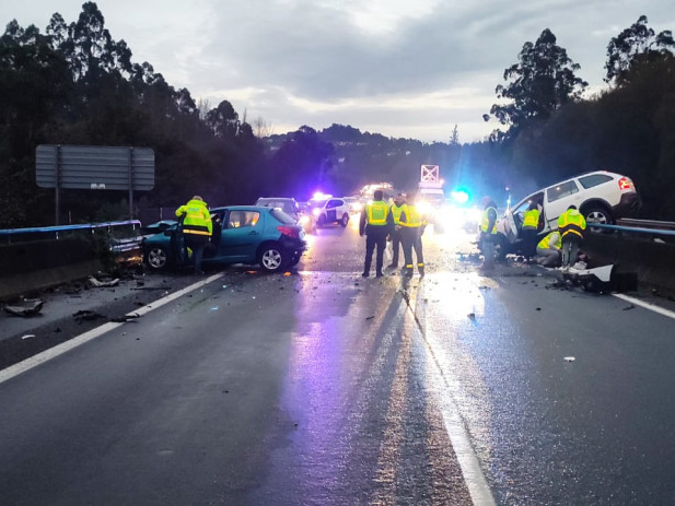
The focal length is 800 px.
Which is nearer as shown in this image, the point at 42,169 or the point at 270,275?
the point at 270,275

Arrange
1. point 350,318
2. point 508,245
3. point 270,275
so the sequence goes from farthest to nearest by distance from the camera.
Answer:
point 508,245 > point 270,275 > point 350,318

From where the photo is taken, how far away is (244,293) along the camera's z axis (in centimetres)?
1459

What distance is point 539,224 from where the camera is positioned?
22.5 metres

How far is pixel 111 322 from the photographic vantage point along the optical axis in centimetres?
1101

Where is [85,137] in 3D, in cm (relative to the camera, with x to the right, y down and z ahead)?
(-1686, -777, 5398)

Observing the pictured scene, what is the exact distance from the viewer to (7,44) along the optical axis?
170 ft

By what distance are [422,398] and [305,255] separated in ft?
56.4

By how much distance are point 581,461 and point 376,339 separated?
184 inches

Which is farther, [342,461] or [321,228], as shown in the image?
[321,228]

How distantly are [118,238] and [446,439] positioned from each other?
14701 mm

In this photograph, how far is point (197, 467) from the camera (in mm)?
5052

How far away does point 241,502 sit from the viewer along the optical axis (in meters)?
4.47

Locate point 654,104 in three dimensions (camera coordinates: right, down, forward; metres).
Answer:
(18.37, -8.62, 46.33)

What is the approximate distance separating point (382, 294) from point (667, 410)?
27.0ft

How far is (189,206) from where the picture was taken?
56.0ft

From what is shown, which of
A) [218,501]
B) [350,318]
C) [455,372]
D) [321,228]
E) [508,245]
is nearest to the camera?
[218,501]

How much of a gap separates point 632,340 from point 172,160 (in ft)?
161

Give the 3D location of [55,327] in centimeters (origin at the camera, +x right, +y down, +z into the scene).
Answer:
(-368, 97, 1051)

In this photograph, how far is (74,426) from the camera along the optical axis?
5.94m

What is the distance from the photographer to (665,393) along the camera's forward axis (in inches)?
274

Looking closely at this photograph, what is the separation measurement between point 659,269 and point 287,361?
997 centimetres

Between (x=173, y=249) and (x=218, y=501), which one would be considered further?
(x=173, y=249)
